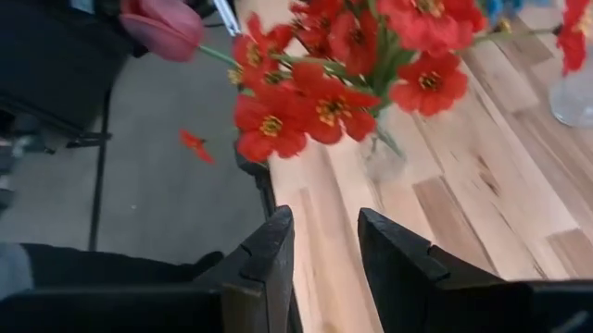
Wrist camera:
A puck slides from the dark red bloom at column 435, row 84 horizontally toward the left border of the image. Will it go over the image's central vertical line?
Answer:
yes
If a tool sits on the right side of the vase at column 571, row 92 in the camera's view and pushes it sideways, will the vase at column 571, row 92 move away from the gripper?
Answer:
no
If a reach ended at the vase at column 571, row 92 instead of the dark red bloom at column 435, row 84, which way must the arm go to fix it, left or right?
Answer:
left
